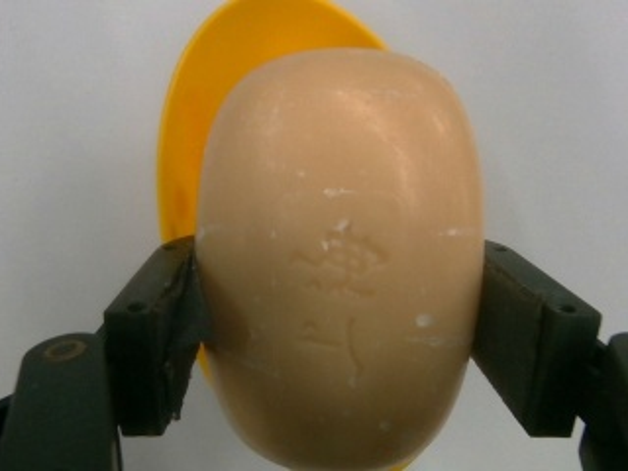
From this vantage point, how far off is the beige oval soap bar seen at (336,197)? 7.5 cm
